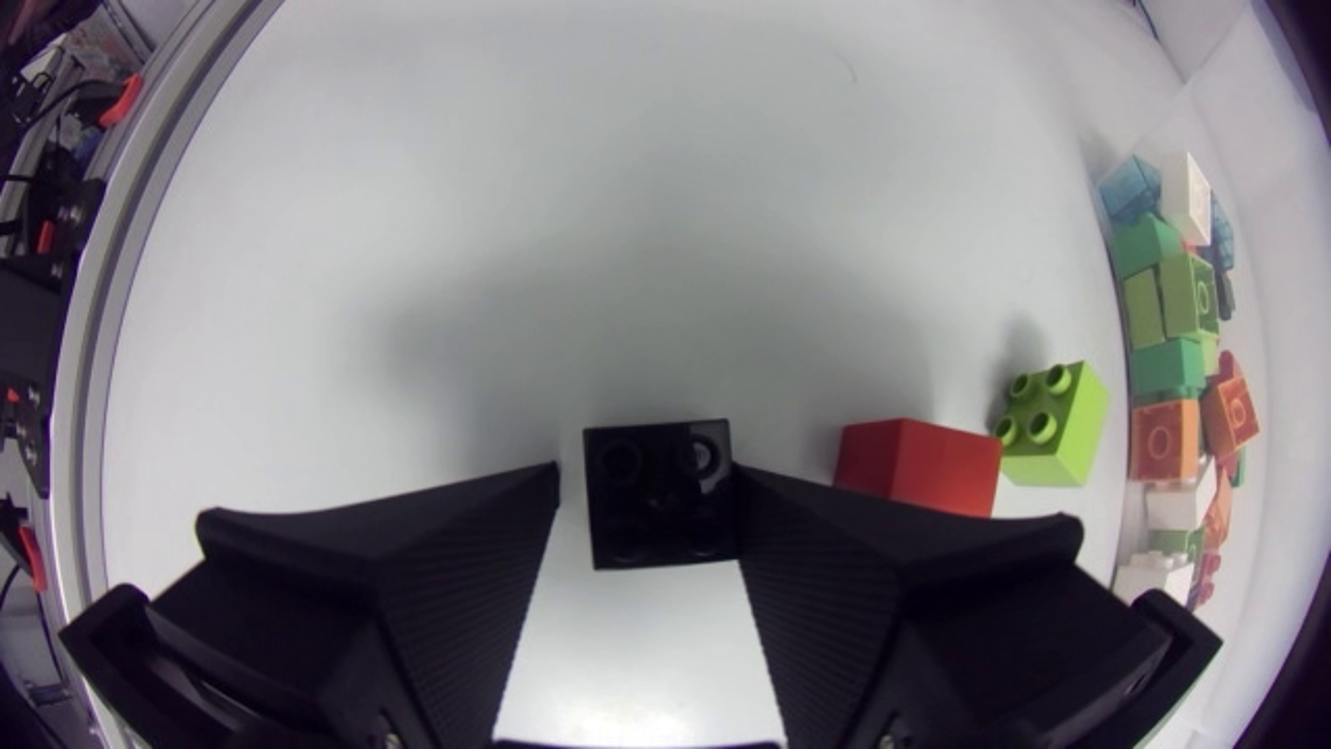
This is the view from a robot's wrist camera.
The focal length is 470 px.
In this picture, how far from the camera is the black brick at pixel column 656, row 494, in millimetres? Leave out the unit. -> 111
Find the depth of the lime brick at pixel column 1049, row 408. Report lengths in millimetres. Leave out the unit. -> 97
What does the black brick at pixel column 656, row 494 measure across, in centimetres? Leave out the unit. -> 3.5
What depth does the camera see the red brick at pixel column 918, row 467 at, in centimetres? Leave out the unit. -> 8.6
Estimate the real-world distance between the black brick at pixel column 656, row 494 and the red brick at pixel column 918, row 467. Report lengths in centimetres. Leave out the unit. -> 6.1
